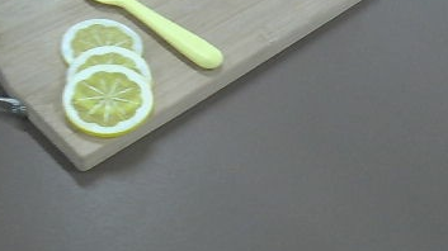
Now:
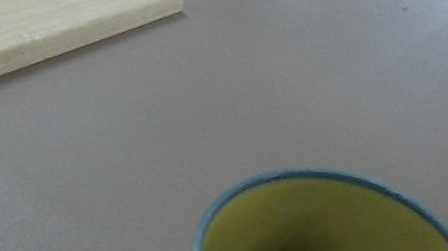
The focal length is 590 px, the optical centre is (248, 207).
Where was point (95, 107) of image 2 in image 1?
[325, 108]
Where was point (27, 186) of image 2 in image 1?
[293, 188]
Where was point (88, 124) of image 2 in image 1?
[323, 127]
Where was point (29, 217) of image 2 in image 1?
[302, 216]
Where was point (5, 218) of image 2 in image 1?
[286, 216]
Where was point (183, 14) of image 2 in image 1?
out of view
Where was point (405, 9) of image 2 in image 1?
out of view
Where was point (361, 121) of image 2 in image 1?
out of view
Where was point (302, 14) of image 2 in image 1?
out of view
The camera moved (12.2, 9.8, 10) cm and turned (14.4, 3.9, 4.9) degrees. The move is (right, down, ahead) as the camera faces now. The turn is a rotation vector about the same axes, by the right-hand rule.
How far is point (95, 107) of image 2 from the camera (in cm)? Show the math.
Match in image 1: (325, 108)
Lens distortion: small
Corrected for the turn = (325, 108) rotated by (-14.4, -3.9, -4.9) degrees = (281, 253)
Shift in x = 281 − 95 = 186 px
Pixels from centre = 281 − 248 = 33 px
Depth = (focal length × move right − pixels from centre × move ahead) / shift = (590 × 12.2 − 33 × 10) / 186 = (7198 − 330) / 186 = 6868 / 186 = 36.9 cm
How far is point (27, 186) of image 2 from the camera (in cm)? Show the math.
Match in image 1: (293, 188)
Lens distortion: small
Corrected for the turn = (293, 188) rotated by (-14.4, -3.9, -4.9) degrees = (258, 336)
Shift in x = 258 − 27 = 231 px
Pixels from centre = 258 − 248 = 10 px
Depth = (focal length × move right − pixels from centre × move ahead) / shift = (590 × 12.2 − 10 × 10) / 231 = (7198 − 100) / 231 = 7098 / 231 = 30.7 cm
